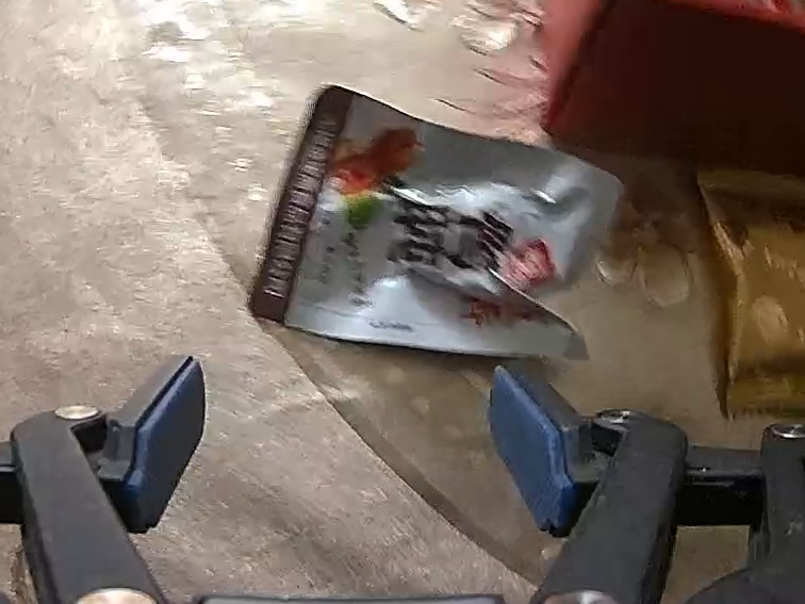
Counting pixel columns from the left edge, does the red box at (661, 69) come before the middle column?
no
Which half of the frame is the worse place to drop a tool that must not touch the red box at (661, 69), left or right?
right
